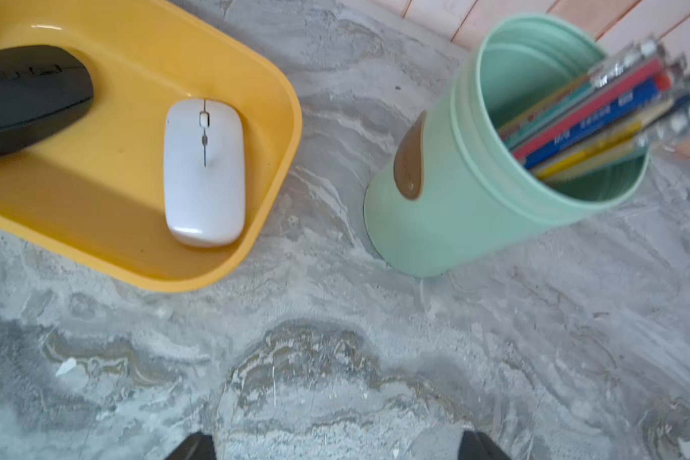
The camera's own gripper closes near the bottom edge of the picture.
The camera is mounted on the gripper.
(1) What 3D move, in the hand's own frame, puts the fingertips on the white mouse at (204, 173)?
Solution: 10.1 cm to the left, then 2.8 cm up, then 18.3 cm forward
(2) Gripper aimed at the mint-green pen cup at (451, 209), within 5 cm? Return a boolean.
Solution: false
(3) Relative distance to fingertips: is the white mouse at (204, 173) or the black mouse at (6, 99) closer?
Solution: the white mouse
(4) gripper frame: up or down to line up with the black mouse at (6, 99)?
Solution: up
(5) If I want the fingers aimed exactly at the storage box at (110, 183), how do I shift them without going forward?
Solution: 17.3 cm to the left, then 2.0 cm up
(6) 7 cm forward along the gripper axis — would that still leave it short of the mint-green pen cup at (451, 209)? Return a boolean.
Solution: true
